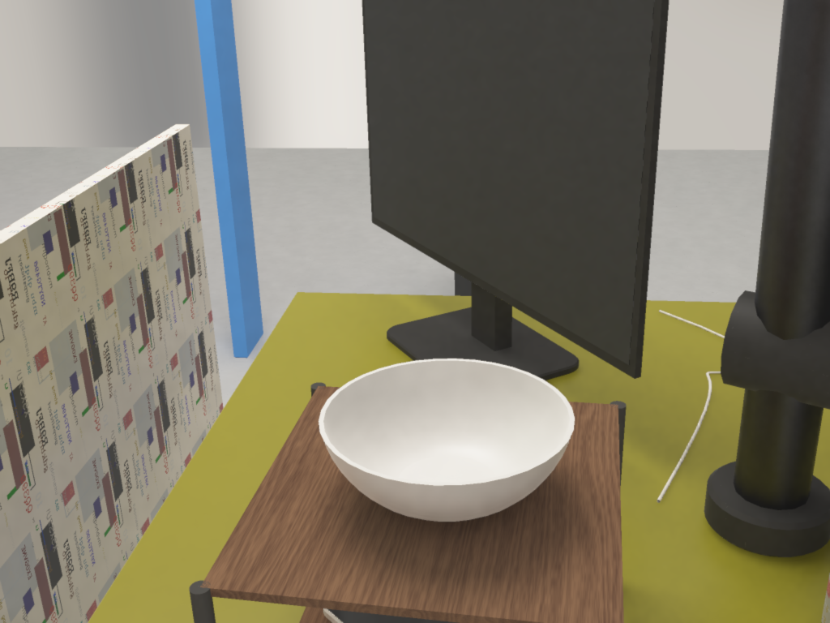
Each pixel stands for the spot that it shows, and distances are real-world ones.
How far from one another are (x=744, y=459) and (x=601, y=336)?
19.6 cm

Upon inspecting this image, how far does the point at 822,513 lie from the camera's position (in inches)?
32.00

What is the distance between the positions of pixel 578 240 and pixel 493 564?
0.474m

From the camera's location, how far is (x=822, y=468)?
939 mm

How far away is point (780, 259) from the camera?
0.734 m

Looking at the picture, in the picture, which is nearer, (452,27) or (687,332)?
(452,27)

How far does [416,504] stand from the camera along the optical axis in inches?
21.70

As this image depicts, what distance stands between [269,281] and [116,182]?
91.00 inches

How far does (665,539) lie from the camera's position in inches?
33.11

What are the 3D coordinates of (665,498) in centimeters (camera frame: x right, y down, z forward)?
(23.5, 17.6, 89.9)

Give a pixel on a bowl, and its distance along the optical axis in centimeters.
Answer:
(447, 436), 67.2 centimeters

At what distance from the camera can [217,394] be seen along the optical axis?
4.871 feet

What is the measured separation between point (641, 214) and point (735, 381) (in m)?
0.174

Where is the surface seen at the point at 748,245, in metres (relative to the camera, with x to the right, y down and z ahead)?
(1.267, -0.251, 3.630)

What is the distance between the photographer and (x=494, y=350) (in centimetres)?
117.9

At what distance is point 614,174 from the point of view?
88.9cm

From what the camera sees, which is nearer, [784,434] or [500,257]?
[784,434]

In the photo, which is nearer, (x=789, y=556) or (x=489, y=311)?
(x=789, y=556)
